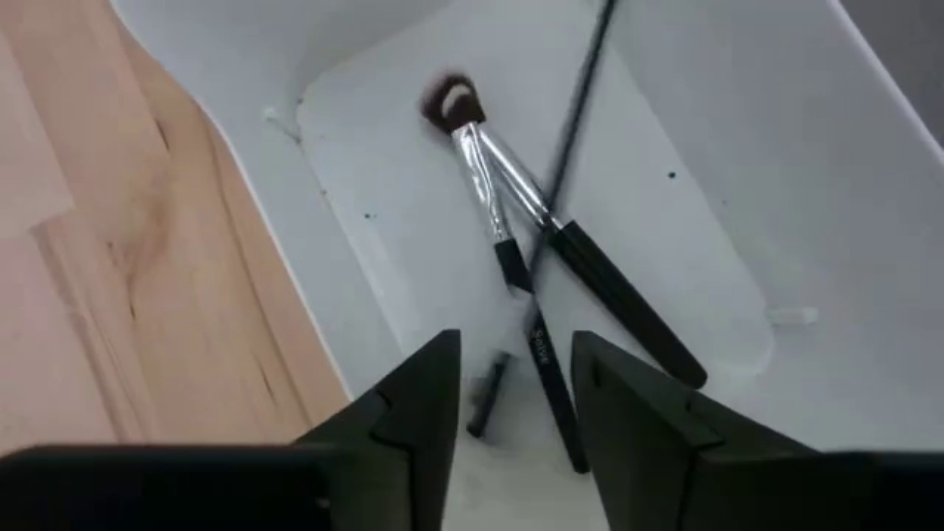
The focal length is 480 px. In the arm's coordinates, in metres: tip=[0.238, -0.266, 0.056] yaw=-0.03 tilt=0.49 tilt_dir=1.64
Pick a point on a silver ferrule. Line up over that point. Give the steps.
Silver ferrule: at (466, 137)
Where the gripper would land: (511, 342)
Error right in the image ~ -0.016 m
Error up in the image ~ 0.074 m
Image right, in the arm's axes = (cos(yaw), sin(yaw)) = (cos(-0.03), sin(-0.03)) = (1.000, -0.030)
Image up, in the arm's axes = (-sin(yaw), cos(yaw)) = (0.030, 1.000)
Move = error right * image right + error up * image up = -0.016 * (1.000, -0.030) + 0.074 * (0.030, 1.000) = (-0.014, 0.074) m
New position = tip + move = (0.238, -0.266) + (-0.014, 0.074) = (0.224, -0.192) m
Length of the move = sqrt((-0.014)**2 + 0.074**2) = 0.075 m
Already lined up (within 0.02 m)? 0.075 >= 0.02, so no
